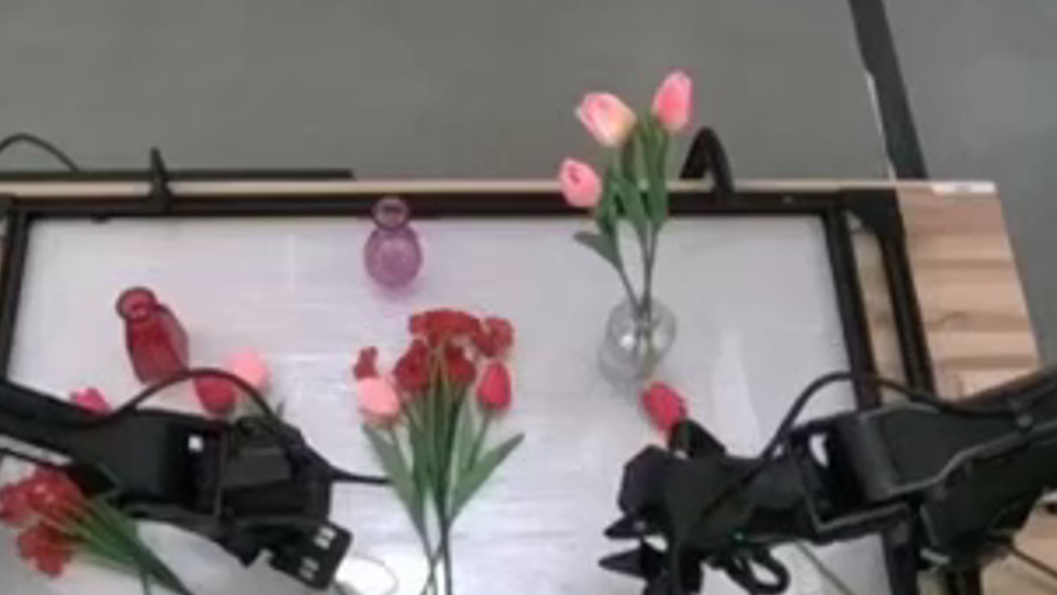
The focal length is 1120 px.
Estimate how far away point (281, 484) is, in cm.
82.4
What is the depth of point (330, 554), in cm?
91.7
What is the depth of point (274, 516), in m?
0.836
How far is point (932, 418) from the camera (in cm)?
73.2
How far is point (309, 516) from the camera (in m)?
0.834
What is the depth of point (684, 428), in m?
0.902
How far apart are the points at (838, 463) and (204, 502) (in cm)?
44.6
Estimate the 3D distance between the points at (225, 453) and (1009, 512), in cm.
61.5
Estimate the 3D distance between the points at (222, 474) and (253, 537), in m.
0.115
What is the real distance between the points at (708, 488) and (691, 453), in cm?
14.8
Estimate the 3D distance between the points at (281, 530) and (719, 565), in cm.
35.7
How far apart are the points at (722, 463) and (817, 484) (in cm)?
6.8
